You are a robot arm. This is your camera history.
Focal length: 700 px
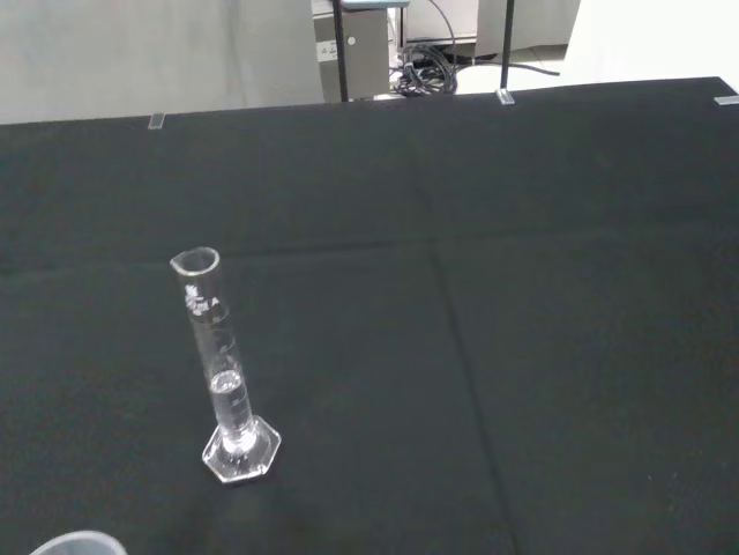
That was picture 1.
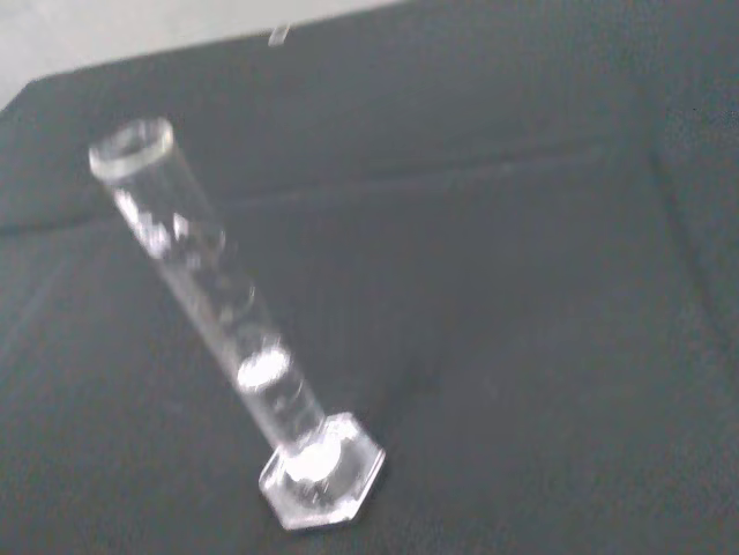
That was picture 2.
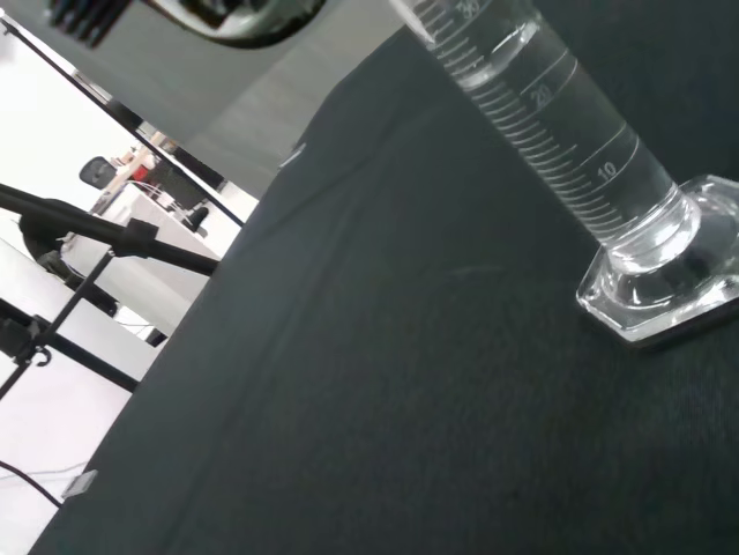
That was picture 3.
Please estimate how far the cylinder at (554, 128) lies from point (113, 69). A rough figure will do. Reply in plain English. Straight line: 218 cm.
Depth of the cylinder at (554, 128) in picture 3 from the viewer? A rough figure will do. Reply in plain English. It's roughly 18 cm from the lens.
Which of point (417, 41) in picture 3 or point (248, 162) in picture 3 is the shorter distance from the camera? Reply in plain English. point (417, 41) in picture 3
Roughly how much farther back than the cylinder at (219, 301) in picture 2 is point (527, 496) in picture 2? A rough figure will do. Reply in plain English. It's 6 cm deeper.
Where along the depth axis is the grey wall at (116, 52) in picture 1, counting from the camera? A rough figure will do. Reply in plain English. Around 209 cm.
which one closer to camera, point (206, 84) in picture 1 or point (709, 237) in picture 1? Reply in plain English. Going with point (709, 237) in picture 1.
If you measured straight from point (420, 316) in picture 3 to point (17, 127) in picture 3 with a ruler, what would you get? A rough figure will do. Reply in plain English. I'd say 668 cm.
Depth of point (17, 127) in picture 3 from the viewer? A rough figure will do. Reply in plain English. Roughly 610 cm from the viewpoint.
